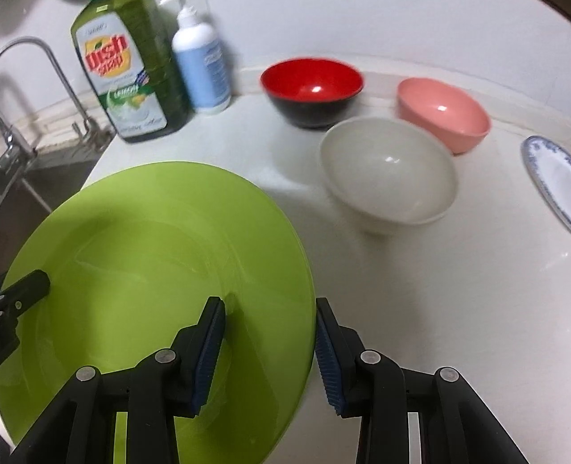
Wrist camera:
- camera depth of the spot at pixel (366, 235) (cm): 23
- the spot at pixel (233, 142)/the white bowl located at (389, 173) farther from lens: spot at pixel (233, 142)
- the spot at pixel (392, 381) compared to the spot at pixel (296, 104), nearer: spot at pixel (392, 381)
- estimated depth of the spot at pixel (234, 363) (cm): 10
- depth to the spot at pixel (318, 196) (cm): 26
